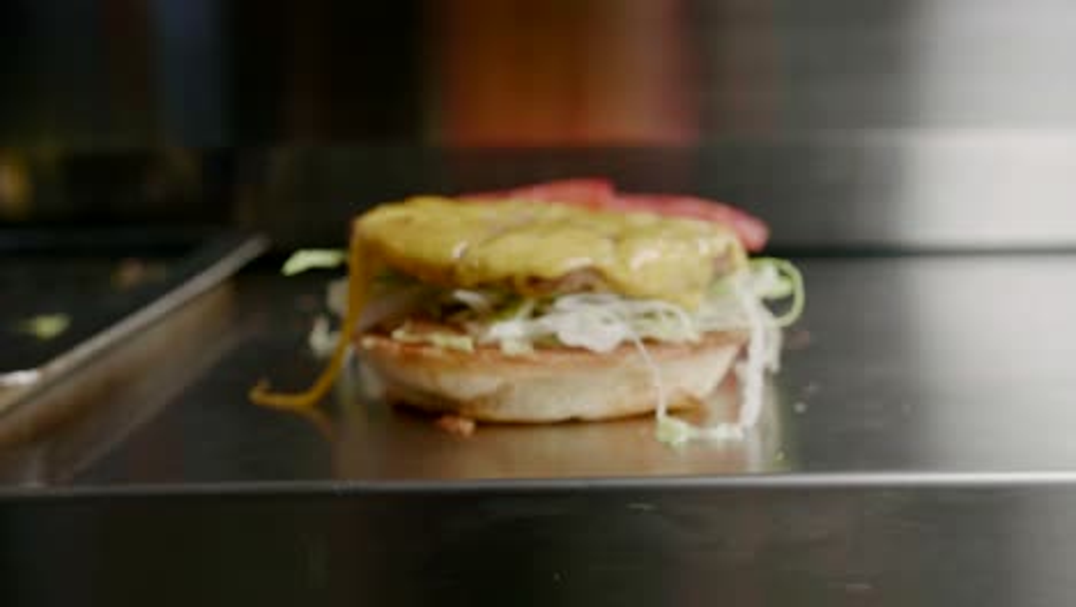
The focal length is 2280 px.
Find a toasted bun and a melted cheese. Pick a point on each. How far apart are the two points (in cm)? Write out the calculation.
Toasted bun: pixel (548, 378), depth ≈ 56.8 cm
Melted cheese: pixel (518, 258), depth ≈ 56.9 cm
Gap across the image ≈ 3.1 cm
Depth gap = 56.9 - 56.8 = 0.1 cm
Total distance = √(gap across the image² + depth gap²) = √(3.1² + 0.1²) = 3.1 cm
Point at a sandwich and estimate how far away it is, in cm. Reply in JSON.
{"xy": [562, 304], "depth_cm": 58.1}
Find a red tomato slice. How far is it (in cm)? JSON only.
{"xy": [638, 203], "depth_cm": 70.9}
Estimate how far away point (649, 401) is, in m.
0.578
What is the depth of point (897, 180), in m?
0.947
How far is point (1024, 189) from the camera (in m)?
0.938
